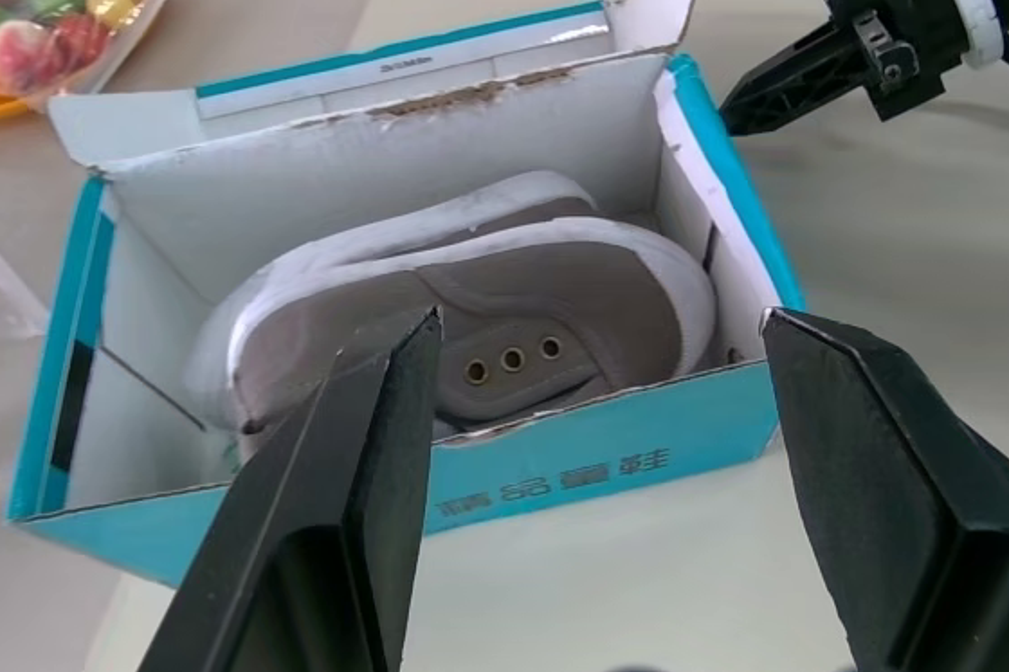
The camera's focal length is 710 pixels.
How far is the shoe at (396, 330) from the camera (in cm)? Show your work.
Real size ~ 17.4 cm
Opposite edges: (190, 386), (684, 254)
Size in pixels = sqrt((684 - 190)**2 + (386 - 254)**2) = 511 px
Distance = focal length * real size / size in pixels = 710 * 17.4 / 511 = 24.2 cm
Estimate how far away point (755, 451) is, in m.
0.230
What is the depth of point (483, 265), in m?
0.224
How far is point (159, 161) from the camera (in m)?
0.237
